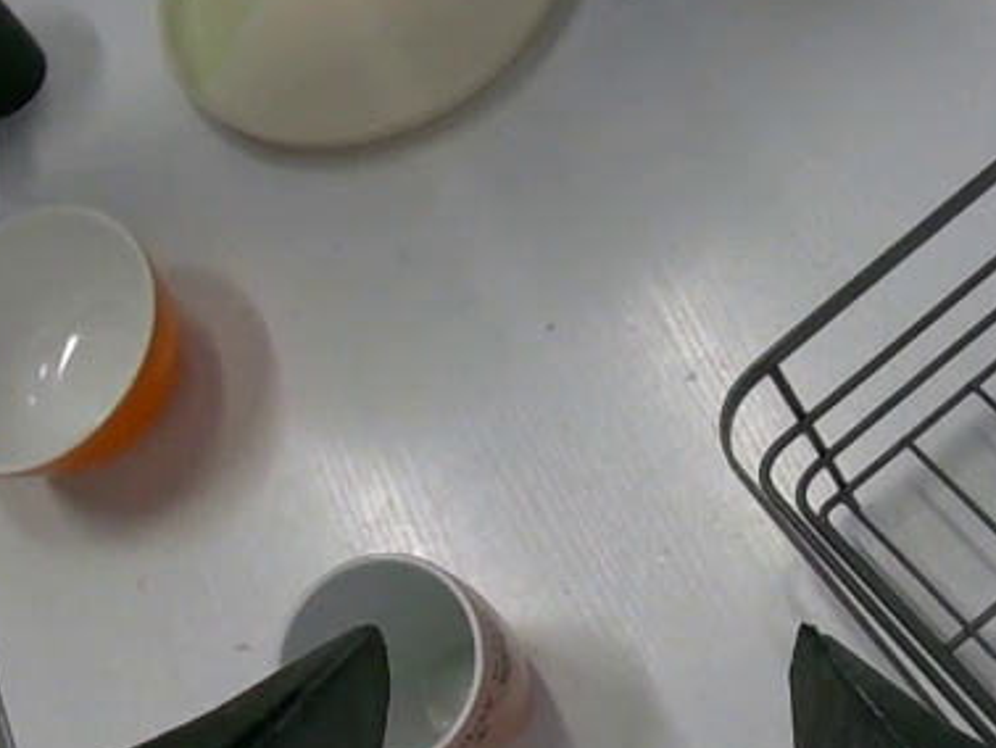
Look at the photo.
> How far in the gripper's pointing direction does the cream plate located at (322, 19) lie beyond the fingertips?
Approximately 41.3 centimeters.
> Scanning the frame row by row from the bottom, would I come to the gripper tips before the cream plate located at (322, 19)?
Yes.
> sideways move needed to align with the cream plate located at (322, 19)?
13.9 centimeters left.
